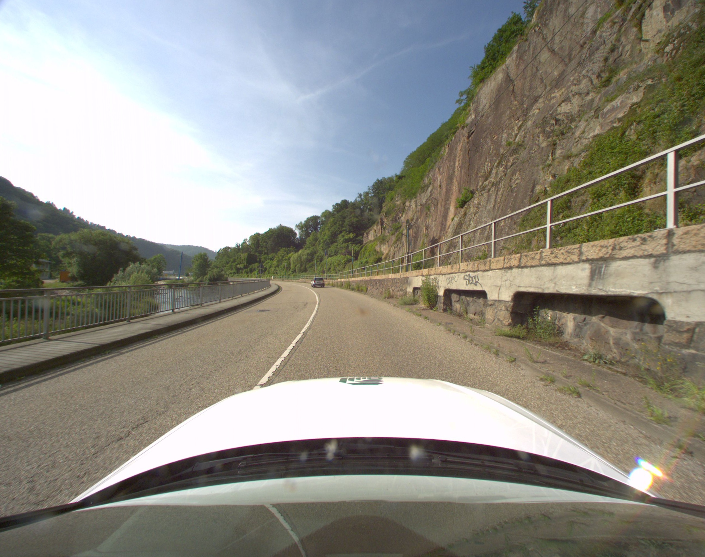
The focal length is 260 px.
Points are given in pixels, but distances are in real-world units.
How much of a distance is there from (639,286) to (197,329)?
10.7 metres

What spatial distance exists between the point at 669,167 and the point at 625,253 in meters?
1.15

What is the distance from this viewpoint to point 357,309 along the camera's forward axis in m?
12.8

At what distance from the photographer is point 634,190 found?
36.6 feet

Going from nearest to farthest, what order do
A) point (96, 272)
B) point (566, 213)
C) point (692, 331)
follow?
point (692, 331), point (566, 213), point (96, 272)

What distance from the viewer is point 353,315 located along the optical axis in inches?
428

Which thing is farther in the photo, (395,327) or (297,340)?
(395,327)

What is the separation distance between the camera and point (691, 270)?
305 cm

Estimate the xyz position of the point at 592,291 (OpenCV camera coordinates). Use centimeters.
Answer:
(378, 23, 424)

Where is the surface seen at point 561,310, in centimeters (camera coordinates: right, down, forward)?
(427, 69, 553)

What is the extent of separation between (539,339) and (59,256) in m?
97.5

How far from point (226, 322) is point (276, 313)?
253cm

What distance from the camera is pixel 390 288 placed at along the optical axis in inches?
739

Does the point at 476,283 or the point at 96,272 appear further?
the point at 96,272

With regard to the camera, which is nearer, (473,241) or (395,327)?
(395,327)

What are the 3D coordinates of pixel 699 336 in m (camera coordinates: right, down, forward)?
(3.77, 0.64, 2.91)

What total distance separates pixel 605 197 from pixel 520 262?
9229 mm

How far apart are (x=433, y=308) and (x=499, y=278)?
169 inches

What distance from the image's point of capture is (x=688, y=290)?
120 inches

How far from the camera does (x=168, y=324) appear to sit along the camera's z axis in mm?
8860

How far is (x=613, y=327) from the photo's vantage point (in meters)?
4.47

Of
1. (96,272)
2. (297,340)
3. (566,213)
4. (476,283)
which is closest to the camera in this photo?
(297,340)

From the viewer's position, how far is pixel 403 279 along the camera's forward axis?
16175 millimetres
